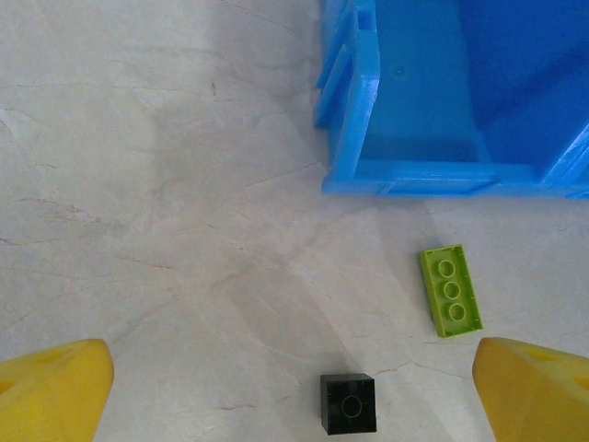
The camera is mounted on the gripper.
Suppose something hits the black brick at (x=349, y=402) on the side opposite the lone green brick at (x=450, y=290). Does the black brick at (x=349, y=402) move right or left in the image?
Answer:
right
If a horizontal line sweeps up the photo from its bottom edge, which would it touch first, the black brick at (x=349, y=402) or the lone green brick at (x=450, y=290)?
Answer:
the black brick
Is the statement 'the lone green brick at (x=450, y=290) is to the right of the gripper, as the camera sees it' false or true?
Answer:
true
